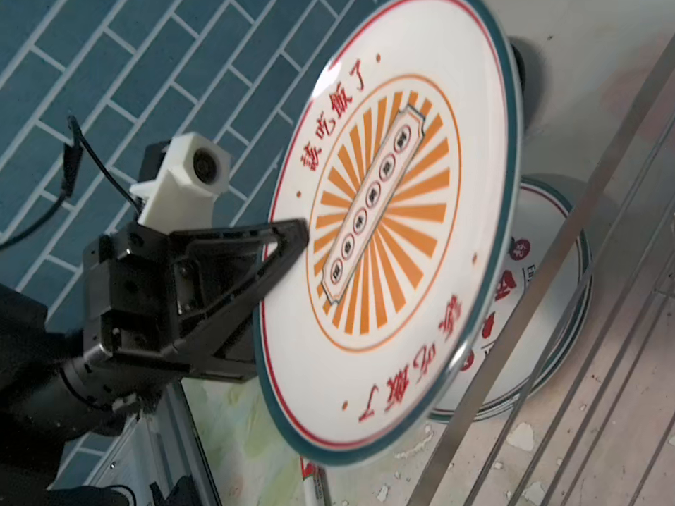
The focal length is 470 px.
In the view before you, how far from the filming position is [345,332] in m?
0.193

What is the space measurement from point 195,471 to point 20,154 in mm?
394

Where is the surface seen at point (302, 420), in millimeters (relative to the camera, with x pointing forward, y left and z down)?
(187, 12, 60)

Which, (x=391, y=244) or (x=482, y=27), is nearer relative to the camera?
(x=482, y=27)

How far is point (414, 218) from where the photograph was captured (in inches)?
6.69

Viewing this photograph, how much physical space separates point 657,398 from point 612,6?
373 millimetres

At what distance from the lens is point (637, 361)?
10.79 inches

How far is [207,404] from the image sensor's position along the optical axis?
647 millimetres

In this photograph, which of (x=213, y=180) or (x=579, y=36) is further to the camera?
(x=579, y=36)

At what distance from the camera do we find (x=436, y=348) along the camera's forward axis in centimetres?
13.6

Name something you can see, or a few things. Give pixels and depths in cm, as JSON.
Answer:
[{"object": "orange sunburst plate", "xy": [391, 216], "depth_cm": 18.3}]

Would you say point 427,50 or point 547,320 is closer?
point 427,50

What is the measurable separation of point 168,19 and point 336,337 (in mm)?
574

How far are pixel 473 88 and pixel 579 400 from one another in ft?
0.764

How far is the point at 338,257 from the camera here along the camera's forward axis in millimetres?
211

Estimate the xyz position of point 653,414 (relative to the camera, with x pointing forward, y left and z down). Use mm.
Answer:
(255, -190, 91)

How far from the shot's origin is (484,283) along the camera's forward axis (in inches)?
4.84

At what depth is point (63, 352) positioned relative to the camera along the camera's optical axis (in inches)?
11.04
